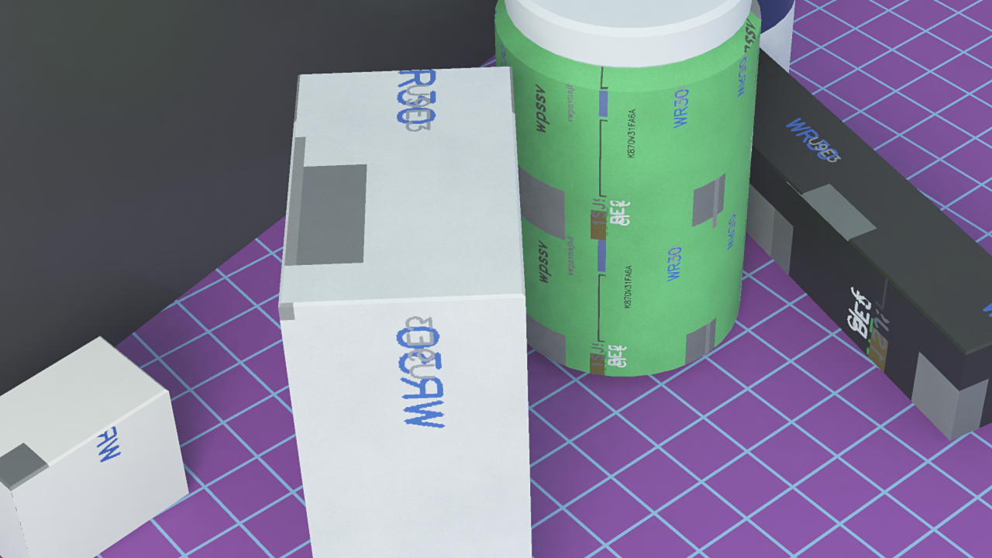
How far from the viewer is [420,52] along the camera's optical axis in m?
0.794

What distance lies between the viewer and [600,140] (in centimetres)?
61.3

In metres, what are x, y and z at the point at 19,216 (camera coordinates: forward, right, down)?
(0.640, -0.158, -0.021)

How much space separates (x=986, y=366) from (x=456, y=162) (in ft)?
0.705

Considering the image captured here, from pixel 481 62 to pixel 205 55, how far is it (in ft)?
0.588

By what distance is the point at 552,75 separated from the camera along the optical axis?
1.987 feet

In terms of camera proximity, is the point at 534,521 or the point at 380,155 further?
the point at 534,521

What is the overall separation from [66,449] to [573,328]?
0.179 meters

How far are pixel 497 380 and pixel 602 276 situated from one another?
14.7 centimetres

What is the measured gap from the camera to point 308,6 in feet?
2.367

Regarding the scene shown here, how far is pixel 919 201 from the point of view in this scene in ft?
2.269

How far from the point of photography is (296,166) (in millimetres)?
534

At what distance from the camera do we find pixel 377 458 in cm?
53.0

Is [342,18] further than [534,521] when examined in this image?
Yes

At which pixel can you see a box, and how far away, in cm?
(408,315), 49.5 cm

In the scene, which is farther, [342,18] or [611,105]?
[342,18]

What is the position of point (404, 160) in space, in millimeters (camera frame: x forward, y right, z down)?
(535, -25, -33)

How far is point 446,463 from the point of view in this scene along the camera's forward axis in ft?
1.744
